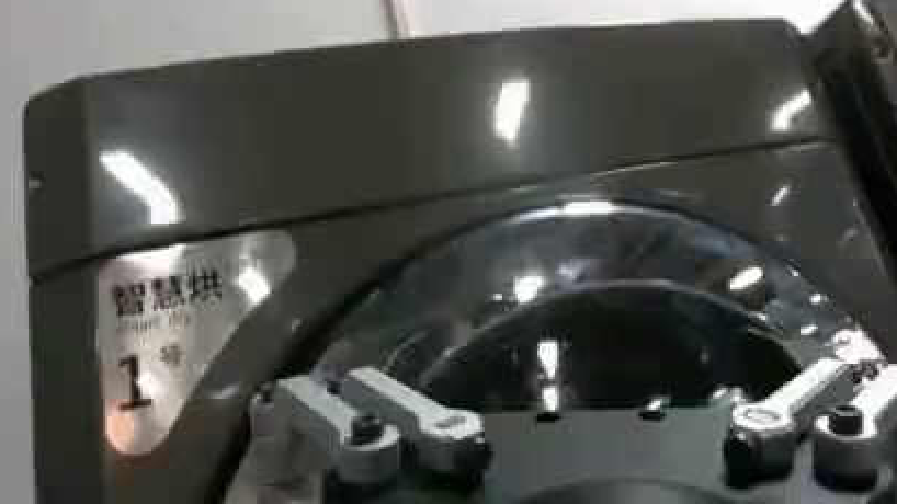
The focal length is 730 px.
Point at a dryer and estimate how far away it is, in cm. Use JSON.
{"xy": [538, 218], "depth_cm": 50.9}
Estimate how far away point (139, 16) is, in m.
1.228
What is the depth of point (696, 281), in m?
0.531
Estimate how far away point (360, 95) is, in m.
0.523
